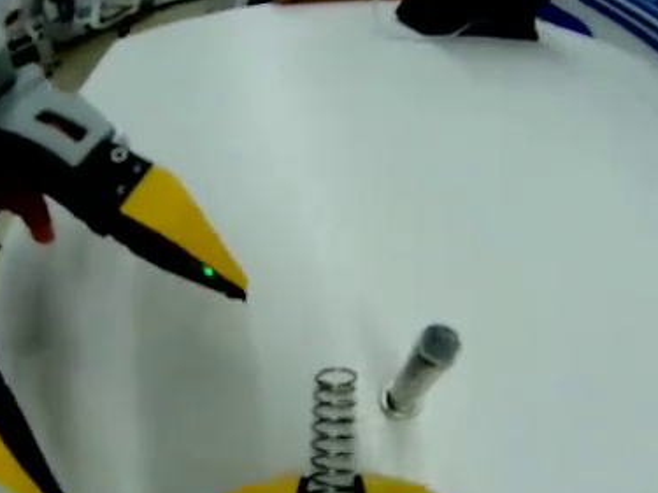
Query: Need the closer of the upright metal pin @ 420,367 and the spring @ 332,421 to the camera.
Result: The upright metal pin.
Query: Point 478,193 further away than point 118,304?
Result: Yep.
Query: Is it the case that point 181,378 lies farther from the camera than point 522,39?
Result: Nope.
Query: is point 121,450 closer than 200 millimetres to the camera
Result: Yep.
